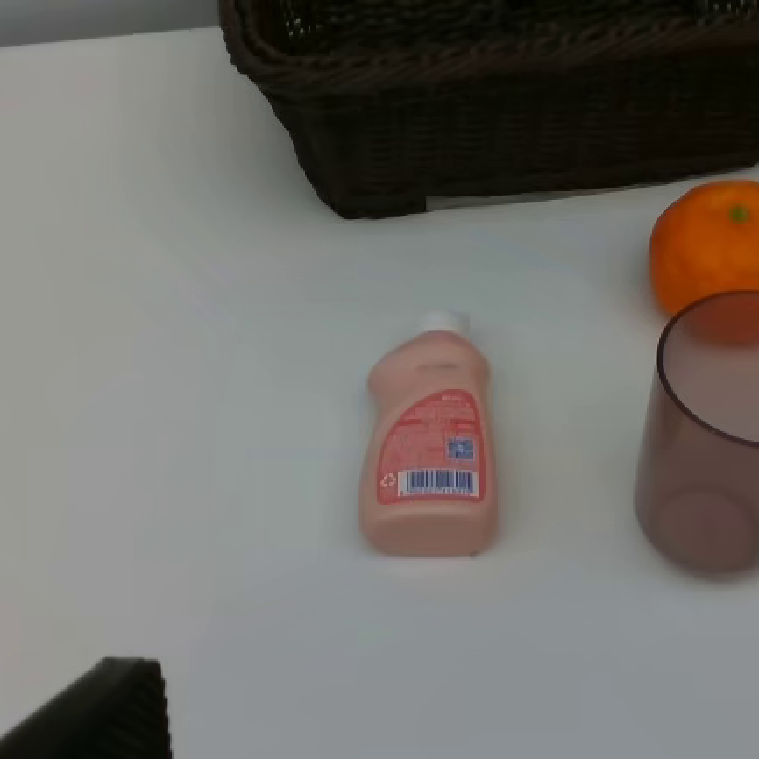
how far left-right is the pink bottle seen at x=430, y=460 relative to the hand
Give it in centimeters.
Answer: Left: 2.1 centimeters
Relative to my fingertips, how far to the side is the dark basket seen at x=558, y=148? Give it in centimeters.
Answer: Right: 3.7 centimeters
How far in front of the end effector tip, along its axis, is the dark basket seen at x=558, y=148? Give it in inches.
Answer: Around 16.7 inches
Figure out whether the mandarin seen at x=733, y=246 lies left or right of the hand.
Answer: Right
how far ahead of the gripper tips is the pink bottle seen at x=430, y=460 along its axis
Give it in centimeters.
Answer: Around 27.0 centimeters
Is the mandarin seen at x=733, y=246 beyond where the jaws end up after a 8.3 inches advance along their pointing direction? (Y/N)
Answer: Y
